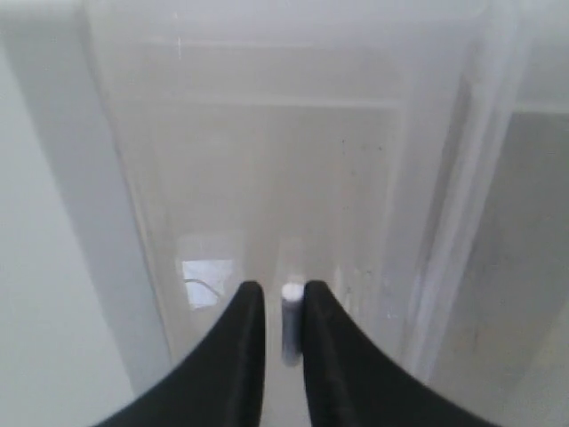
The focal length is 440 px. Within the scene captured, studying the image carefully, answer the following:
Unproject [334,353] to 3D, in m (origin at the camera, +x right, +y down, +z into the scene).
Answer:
(0.009, 0.029, 0.081)

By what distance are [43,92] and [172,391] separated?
82 millimetres

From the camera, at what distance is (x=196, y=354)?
0.267 ft

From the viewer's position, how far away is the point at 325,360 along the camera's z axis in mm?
79

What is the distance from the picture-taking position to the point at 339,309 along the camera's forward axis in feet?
0.324

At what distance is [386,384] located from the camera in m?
0.071

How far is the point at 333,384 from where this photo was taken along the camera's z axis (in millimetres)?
71

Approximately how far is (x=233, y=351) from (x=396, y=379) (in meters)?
0.029

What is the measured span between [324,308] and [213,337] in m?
0.026

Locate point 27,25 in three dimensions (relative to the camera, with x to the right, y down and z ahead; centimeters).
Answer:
(-5.9, -3.9, 10.2)

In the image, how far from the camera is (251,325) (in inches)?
3.72

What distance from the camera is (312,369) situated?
3.76 inches

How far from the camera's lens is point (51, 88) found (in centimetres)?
11.0

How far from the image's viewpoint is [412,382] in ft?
0.236

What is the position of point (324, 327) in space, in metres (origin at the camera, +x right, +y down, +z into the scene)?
(0.008, 0.027, 0.090)
